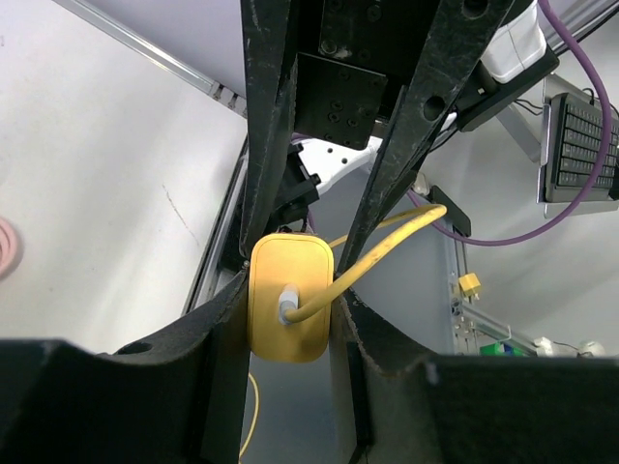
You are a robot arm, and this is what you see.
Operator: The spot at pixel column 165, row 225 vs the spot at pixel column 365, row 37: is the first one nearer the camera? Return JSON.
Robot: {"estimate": false}
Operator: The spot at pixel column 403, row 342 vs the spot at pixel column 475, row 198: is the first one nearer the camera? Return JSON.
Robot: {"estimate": true}
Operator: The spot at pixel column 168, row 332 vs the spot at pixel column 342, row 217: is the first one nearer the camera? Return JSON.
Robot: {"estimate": true}
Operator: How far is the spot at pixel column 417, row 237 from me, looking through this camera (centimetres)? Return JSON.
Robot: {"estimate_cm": 82.7}
